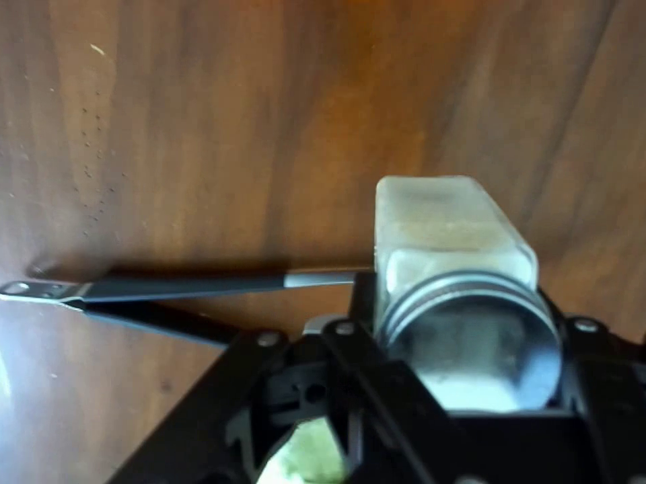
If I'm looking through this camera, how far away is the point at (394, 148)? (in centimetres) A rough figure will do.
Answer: The point at (394, 148) sits about 28 cm away.
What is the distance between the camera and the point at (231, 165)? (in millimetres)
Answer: It's 286 mm away.
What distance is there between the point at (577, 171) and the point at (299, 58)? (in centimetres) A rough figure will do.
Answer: Estimated: 17 cm.
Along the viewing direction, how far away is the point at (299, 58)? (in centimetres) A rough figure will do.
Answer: I'd estimate 26 cm.
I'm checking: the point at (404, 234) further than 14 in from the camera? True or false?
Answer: False.
